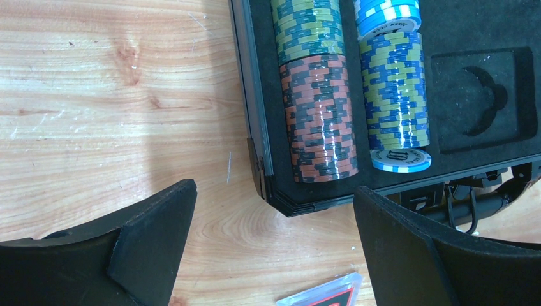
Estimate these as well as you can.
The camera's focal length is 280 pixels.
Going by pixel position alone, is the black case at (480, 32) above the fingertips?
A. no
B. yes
B. yes

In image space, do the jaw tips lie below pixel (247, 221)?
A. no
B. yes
A. no

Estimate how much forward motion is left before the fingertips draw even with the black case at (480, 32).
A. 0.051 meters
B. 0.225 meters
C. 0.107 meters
C. 0.107 meters

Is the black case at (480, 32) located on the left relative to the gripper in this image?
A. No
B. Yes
A. No

